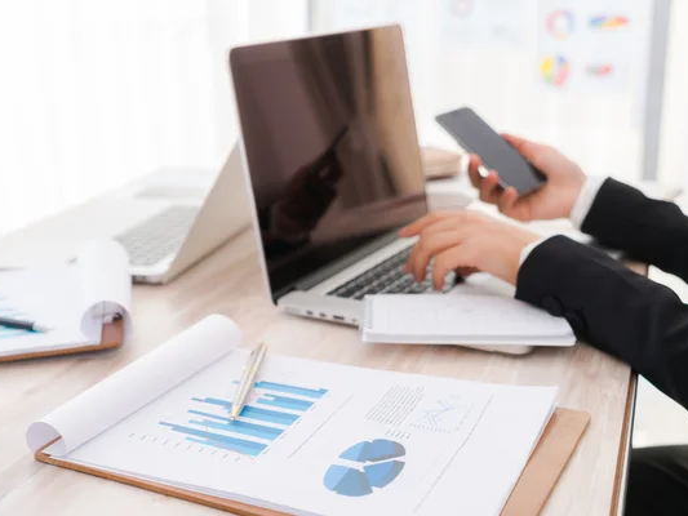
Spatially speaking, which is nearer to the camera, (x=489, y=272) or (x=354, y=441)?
(x=354, y=441)

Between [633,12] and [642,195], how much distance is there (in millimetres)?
1363

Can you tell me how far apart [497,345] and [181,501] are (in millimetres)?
357

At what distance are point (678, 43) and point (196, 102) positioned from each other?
4.79ft

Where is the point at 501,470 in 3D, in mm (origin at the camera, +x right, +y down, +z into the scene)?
(111, 150, 600)

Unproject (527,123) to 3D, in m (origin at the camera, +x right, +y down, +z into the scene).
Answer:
(0.54, -0.39, 2.48)

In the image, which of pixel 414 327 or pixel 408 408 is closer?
pixel 408 408

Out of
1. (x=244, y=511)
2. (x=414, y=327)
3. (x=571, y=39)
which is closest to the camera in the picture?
(x=244, y=511)

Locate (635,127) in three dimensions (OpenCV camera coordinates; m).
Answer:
(0.82, -0.37, 2.40)

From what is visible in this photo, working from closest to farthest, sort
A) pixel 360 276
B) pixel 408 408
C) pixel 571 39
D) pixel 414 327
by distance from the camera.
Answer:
pixel 408 408 → pixel 414 327 → pixel 360 276 → pixel 571 39

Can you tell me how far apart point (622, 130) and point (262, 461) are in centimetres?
203

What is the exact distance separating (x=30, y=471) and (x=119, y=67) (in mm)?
2193

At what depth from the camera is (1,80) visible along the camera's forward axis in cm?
233

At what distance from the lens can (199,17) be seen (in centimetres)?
271

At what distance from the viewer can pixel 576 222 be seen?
45.2 inches

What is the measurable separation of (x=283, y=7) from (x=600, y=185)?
1762mm

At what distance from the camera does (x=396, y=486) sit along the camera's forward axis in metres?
0.58

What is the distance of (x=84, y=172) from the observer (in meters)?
2.62

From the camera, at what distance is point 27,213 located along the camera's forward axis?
2.50m

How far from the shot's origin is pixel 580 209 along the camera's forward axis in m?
1.14

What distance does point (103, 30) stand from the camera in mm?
2576

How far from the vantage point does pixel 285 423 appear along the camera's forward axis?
676 millimetres

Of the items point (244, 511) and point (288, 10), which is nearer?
point (244, 511)
